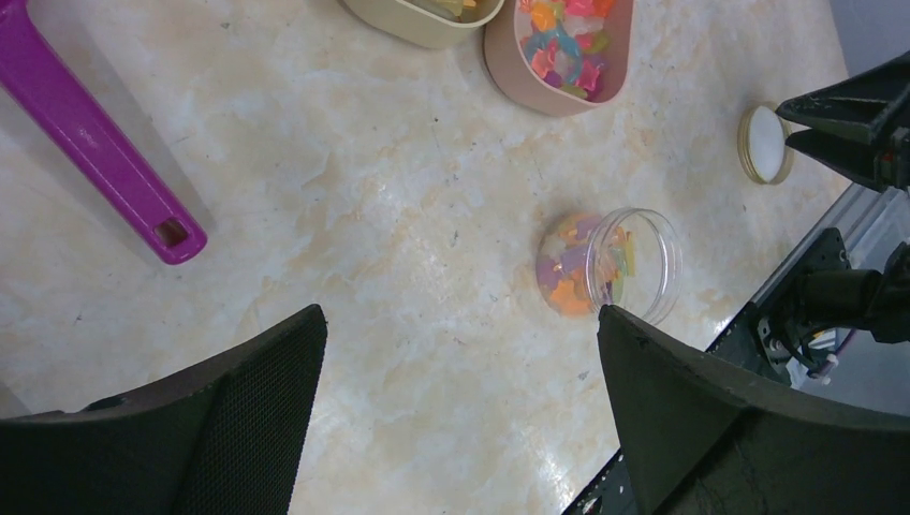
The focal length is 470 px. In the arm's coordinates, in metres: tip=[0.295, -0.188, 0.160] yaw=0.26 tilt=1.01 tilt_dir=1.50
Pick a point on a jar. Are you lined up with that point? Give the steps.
Jar: at (607, 256)
Where the gripper would land, going straight down: (350, 302)
Offset right in the picture ≈ 0.157 m
Offset up in the picture ≈ 0.030 m
Picture right, in the arm's axes = (cos(yaw), sin(yaw)) = (cos(0.26), sin(0.26)) = (0.966, 0.257)
Picture up, in the arm's axes = (-sin(yaw), cos(yaw)) = (-0.257, 0.966)
Move = offset right × picture right + offset up × picture up = 0.157 × (0.966, 0.257) + 0.030 × (-0.257, 0.966) = (0.144, 0.069) m
Goal = tip + move = (0.295, -0.188) + (0.144, 0.069) = (0.439, -0.119) m
Distance to move = √(0.144² + 0.069²) = 0.160 m
Lined up (within 0.02 m)? 0.160 ≥ 0.02, so no
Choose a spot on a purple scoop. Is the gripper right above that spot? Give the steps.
Purple scoop: at (39, 83)
Where the gripper would land, going straight down: (350, 302)
Offset right in the picture ≈ -0.137 m
Offset up in the picture ≈ 0.090 m
Picture right, in the arm's axes = (cos(yaw), sin(yaw)) = (cos(0.26), sin(0.26)) = (0.966, 0.257)
Picture up, in the arm's axes = (-sin(yaw), cos(yaw)) = (-0.257, 0.966)
Move = offset right × picture right + offset up × picture up = -0.137 × (0.966, 0.257) + 0.090 × (-0.257, 0.966) = (-0.155, 0.052) m
Goal = tip + move = (0.295, -0.188) + (-0.155, 0.052) = (0.140, -0.136) m
Distance to move = √((-0.155)² + 0.052²) = 0.163 m
Lined up (within 0.02 m)? 0.163 ≥ 0.02, so no
